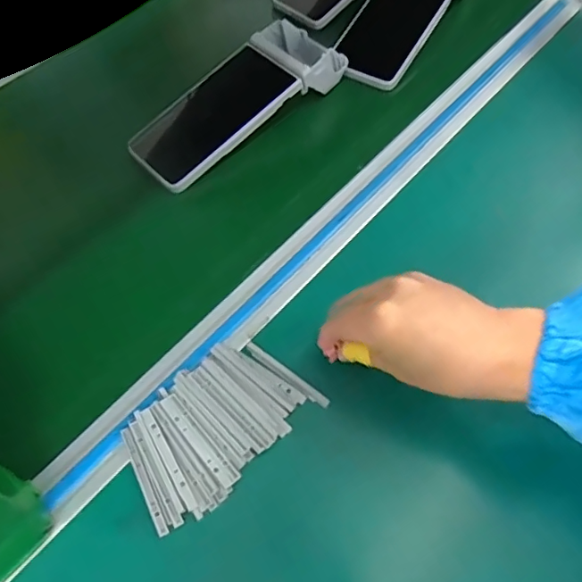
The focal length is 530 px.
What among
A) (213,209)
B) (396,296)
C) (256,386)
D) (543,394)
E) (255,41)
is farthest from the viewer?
(213,209)

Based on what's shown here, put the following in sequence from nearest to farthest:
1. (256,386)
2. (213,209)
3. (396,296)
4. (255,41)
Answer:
(396,296)
(256,386)
(255,41)
(213,209)

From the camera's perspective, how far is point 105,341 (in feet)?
1.67

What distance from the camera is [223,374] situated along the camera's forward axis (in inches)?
14.61

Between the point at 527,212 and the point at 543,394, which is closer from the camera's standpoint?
the point at 543,394

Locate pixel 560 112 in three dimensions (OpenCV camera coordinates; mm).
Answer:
(282, -187, 558)

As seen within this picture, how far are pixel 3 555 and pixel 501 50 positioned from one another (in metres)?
0.62

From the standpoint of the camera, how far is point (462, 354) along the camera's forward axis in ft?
0.97

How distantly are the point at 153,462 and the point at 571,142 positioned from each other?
1.632ft

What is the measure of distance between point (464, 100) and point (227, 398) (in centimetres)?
37.2

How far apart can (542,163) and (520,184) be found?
2.9 cm

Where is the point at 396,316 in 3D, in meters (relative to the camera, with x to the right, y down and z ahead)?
(0.059, 0.014, 0.300)

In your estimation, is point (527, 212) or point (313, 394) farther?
point (527, 212)

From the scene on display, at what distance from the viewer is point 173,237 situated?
1.879ft

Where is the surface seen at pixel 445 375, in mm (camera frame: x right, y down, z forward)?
(88, 48, 302)

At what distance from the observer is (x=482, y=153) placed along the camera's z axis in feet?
1.97

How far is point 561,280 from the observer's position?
569 mm

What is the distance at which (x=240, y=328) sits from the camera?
0.41m

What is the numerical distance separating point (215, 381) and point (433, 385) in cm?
14.8

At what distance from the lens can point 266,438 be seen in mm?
352

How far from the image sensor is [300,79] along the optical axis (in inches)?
19.93

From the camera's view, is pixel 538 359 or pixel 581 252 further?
pixel 581 252

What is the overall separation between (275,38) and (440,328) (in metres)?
0.39
